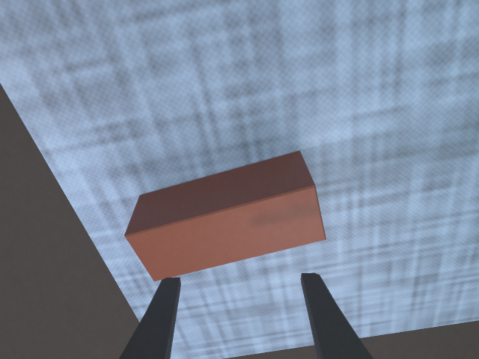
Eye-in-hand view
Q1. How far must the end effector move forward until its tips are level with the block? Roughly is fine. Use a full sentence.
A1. The approach-axis offset between the TCP and the block is 2 centimeters.

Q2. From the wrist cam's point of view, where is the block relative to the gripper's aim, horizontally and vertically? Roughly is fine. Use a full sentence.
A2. The sideways and vertical offset from the gripper's axis to the block is 0 centimeters to the left and 1 centimeter up.

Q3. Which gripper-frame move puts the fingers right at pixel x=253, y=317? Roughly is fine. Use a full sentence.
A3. From the current fingertip position, pixel x=253, y=317 is reached by moving 1 centimeter to the right, 9 centimeters down and 5 centimeters forward.

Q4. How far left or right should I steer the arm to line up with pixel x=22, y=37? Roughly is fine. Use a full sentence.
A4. The left/right displacement of pixel x=22, y=37 relative to the tool tip is 8 centimeters to the left.

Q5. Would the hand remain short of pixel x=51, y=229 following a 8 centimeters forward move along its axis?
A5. No.

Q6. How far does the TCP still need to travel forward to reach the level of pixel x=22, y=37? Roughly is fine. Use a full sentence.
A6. In the pointing direction, the distance still to close between the jaws and pixel x=22, y=37 is 5 centimeters.

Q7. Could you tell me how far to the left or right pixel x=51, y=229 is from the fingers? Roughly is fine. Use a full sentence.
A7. To be in line with pixel x=51, y=229, the fingertips should slide 9 centimeters to the left.

